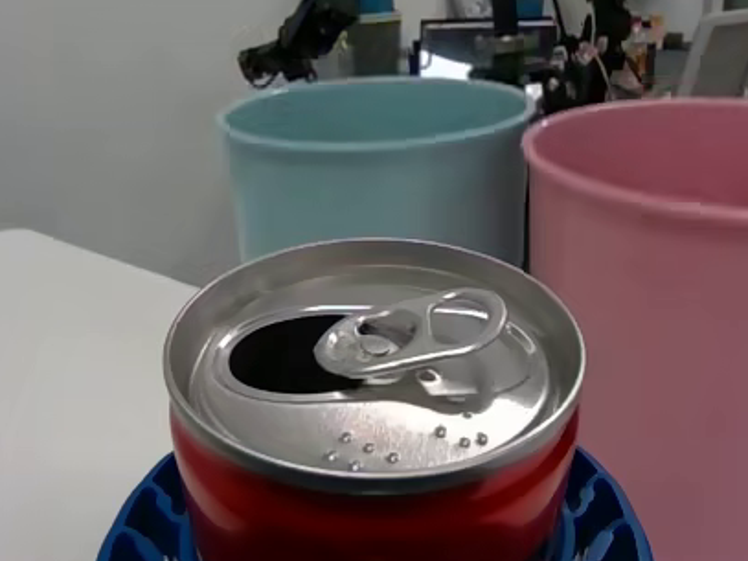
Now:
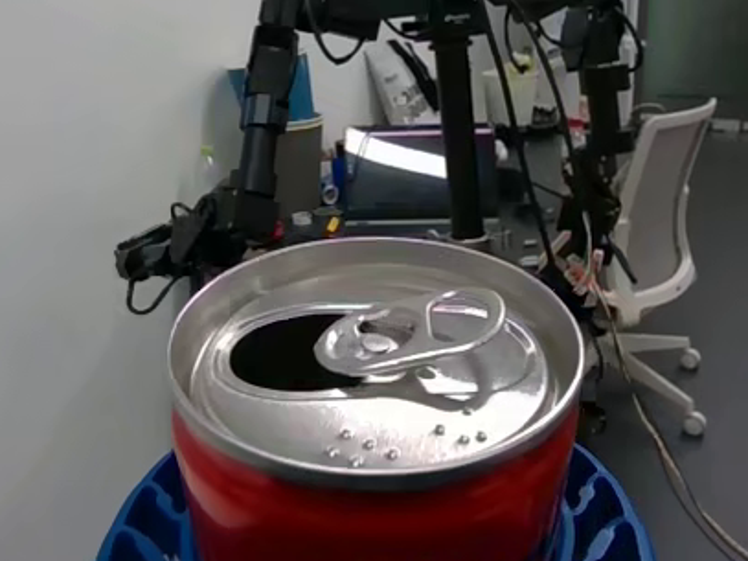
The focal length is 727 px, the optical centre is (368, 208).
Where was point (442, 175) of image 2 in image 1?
hidden
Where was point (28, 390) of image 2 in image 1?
[151, 229]
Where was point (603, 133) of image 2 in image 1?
out of view
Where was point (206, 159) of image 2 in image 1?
hidden
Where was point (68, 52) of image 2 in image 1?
out of view
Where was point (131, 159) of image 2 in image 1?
[235, 42]
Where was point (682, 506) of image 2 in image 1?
hidden
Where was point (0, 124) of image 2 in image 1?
[133, 0]
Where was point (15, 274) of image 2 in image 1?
[142, 129]
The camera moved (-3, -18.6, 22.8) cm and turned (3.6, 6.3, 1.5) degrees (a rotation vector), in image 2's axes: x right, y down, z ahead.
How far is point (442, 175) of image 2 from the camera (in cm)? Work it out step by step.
Match in image 1: hidden, so can't triangulate
Depth ≈ 157.6 cm
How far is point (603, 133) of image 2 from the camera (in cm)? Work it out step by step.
Match in image 1: out of view, so can't triangulate
Depth ≈ 71.6 cm
